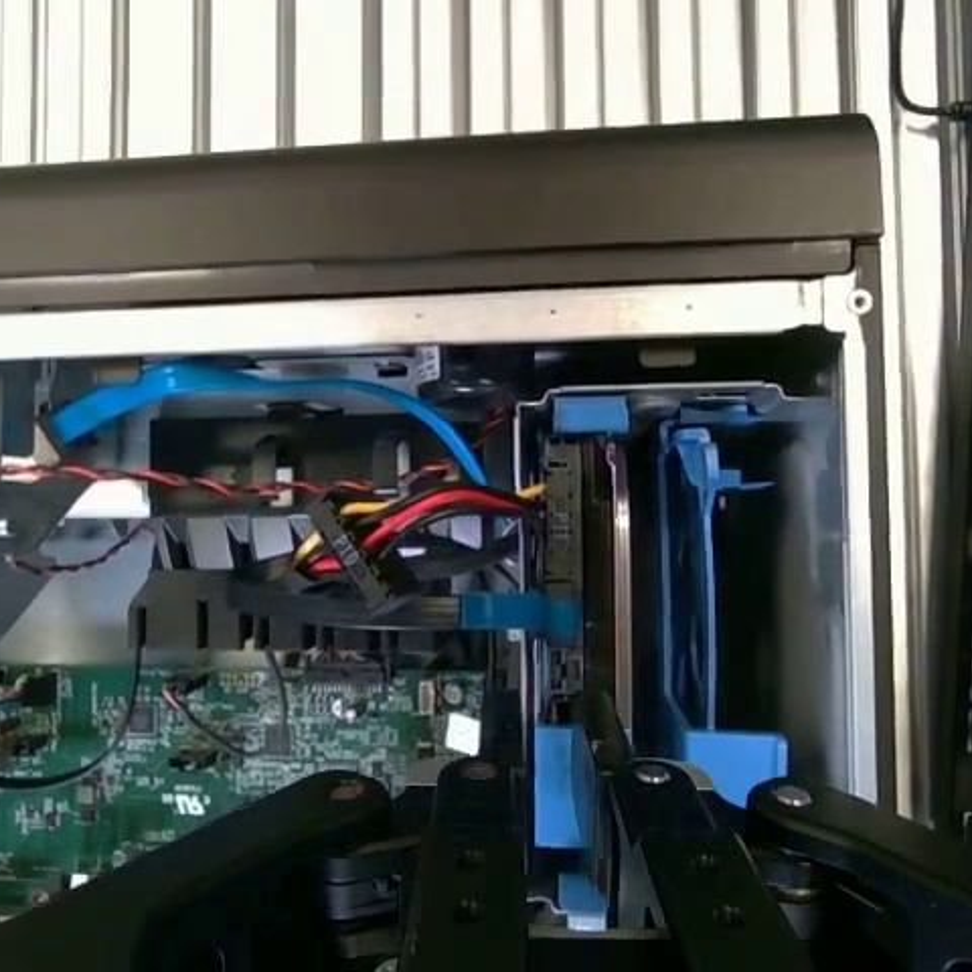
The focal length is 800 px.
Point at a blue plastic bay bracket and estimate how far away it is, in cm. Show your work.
Position in the image: (578, 414)
Edges: (553, 415), (628, 413)
Size in the image = √((628 - 553)² + (415 - 413)²) = 75 px
Real size ≈ 1.7 cm
Depth = focal length × real size / size in the image = 800 × 1.7 / 75 = 18.1 cm
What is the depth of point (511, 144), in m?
0.170
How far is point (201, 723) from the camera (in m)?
0.323
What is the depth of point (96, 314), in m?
0.178
